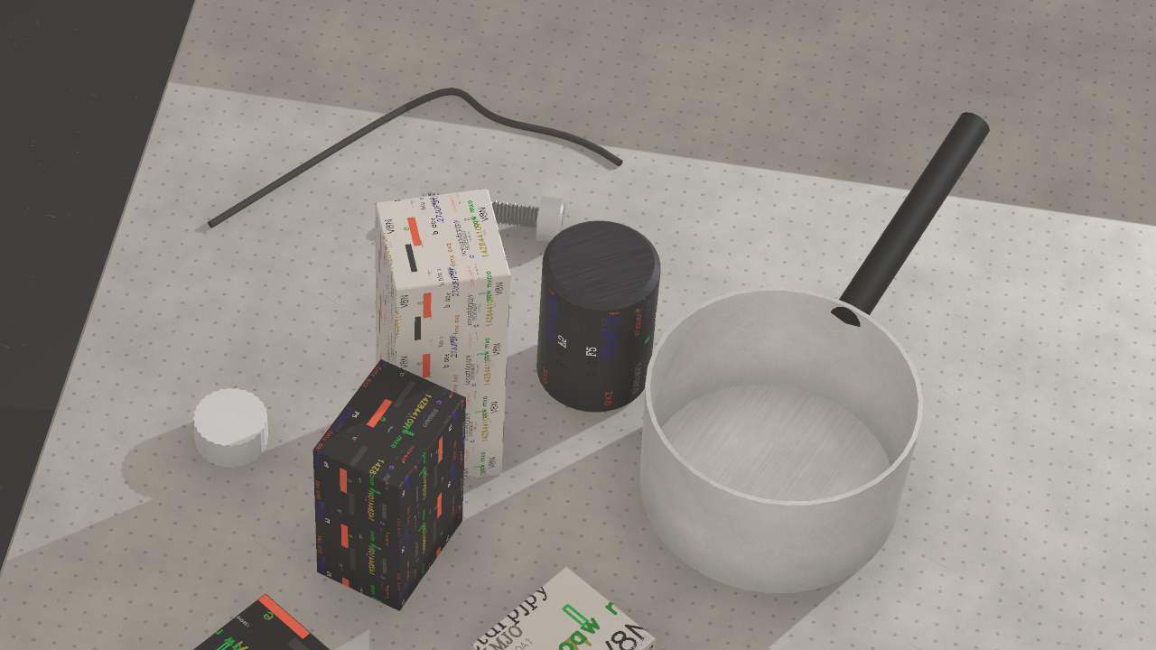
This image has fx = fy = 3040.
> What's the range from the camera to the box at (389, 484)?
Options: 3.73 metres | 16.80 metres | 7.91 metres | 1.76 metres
1.76 metres
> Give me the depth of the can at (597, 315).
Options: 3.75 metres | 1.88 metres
1.88 metres
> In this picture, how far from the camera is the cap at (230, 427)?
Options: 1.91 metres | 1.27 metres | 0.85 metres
1.91 metres
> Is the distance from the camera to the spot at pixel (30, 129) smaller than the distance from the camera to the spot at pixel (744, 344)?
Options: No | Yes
No
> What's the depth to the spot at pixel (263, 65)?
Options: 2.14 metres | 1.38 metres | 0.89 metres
2.14 metres
